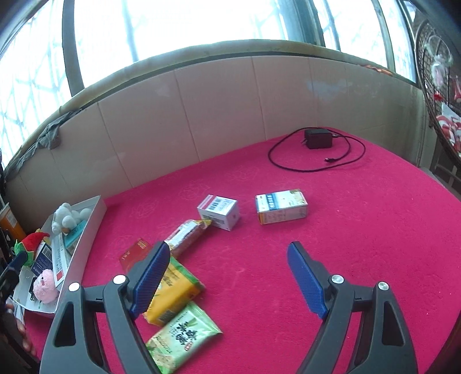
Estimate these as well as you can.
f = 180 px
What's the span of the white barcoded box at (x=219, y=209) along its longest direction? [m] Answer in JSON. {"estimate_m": 0.060}
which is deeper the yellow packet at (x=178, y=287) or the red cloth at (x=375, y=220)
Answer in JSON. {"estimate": "red cloth"}
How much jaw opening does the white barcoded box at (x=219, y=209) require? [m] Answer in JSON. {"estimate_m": 0.042}
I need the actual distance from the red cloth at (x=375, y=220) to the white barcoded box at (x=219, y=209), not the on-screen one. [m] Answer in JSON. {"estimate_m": 0.231}
